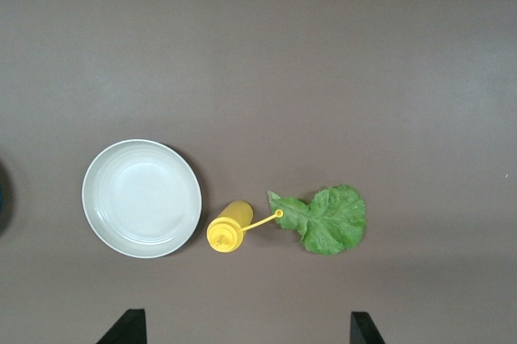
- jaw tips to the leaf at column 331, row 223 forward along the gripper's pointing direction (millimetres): 406
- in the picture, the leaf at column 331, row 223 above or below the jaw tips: above
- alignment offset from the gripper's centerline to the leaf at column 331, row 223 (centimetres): right by 10.7 and down by 3.7
